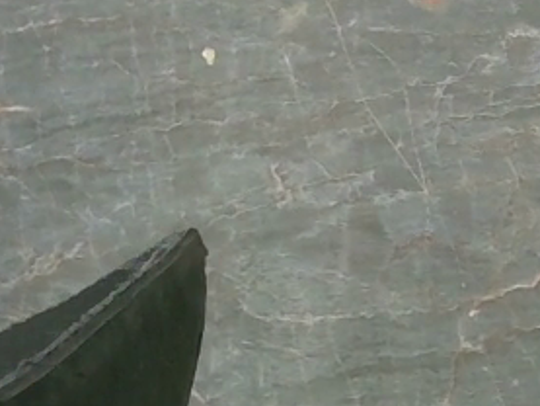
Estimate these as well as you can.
Let me know the depth of the spot at pixel x=316, y=317.
=> 0.395 m
Where along the depth axis is the spot at pixel x=59, y=4, counting from the camera?
=> 0.475 m
Depth of the spot at pixel x=349, y=61 from the viewer?
=> 0.450 m
I'd like the distance from the camera to the spot at pixel x=215, y=373.
=> 0.388 m
How long would a straight line from the spot at pixel x=215, y=373 to the spot at pixel x=316, y=317 be?
=> 0.050 m
Estimate the distance from the camera to the spot at pixel x=480, y=65.
=> 0.445 m
how far the spot at pixel x=480, y=65 from the spot at pixel x=349, y=61
=> 0.071 m
Tell me the distance from the camera to the spot at pixel x=367, y=285.
=> 0.399 m
